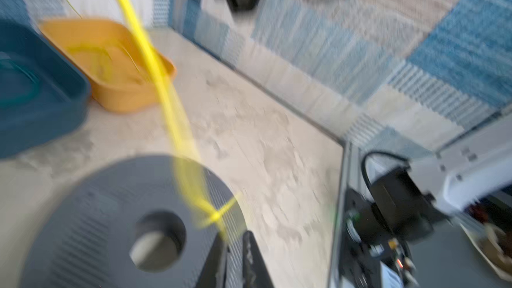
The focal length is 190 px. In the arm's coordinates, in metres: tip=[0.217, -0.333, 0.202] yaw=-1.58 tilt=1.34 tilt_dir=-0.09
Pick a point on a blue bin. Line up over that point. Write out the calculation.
Blue bin: pixel (29, 131)
Going straight down, the gripper lands: below the picture
Error right in the picture ≈ -0.225 m
Error up in the picture ≈ 0.151 m
Picture right, in the arm's axes = (cos(yaw), sin(yaw)) = (cos(-1.58), sin(-1.58)) = (-0.009, -1.000)
Picture up, in the arm's axes = (-sin(yaw), cos(yaw)) = (1.000, -0.009)
Move = error right × picture right + error up × picture up = -0.225 × (-0.009, -1.000) + 0.151 × (1.000, -0.009) = (0.153, 0.224) m
Target = tip + move = (0.217, -0.333) + (0.153, 0.224) = (0.370, -0.109) m
Length of the move = √(0.153² + 0.224²) = 0.271 m
Lined up to begin with (within 0.02 m)? 0.271 ≥ 0.02, so no
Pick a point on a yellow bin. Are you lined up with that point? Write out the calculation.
Yellow bin: pixel (126, 95)
Going straight down, the gripper lands: below the picture
Error right in the picture ≈ -0.151 m
Error up in the picture ≈ 0.258 m
Picture right, in the arm's axes = (cos(yaw), sin(yaw)) = (cos(-1.58), sin(-1.58)) = (-0.009, -1.000)
Picture up, in the arm's axes = (-sin(yaw), cos(yaw)) = (1.000, -0.009)
Move = error right × picture right + error up × picture up = -0.151 × (-0.009, -1.000) + 0.258 × (1.000, -0.009) = (0.259, 0.149) m
Target = tip + move = (0.217, -0.333) + (0.259, 0.149) = (0.476, -0.184) m
Length of the move = √(0.259² + 0.149²) = 0.299 m
Lined up (within 0.02 m)? 0.299 ≥ 0.02, so no
